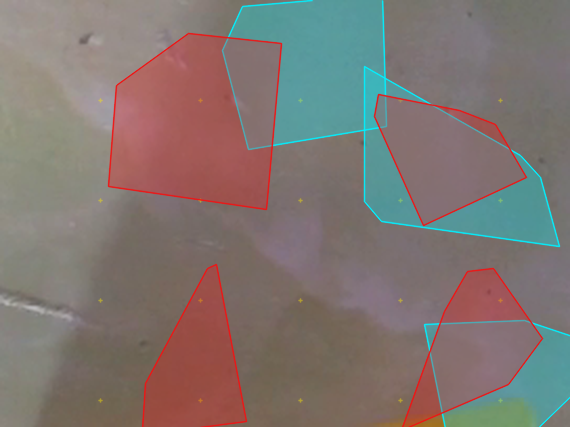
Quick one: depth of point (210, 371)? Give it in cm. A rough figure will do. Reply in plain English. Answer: Looks like 9 cm.
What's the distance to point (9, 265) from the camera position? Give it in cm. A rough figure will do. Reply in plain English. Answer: Looks like 9 cm.
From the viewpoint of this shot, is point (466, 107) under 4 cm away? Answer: nope
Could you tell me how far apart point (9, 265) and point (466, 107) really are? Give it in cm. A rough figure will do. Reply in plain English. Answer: Estimated: 6 cm.
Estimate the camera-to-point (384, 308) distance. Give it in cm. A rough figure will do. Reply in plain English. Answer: That's 10 cm.
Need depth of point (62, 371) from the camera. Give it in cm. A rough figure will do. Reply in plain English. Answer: I'd estimate 9 cm.
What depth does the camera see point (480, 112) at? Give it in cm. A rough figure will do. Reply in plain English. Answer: 10 cm, roughly.
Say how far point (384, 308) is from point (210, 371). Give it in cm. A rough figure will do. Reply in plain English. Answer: I'd say 2 cm.
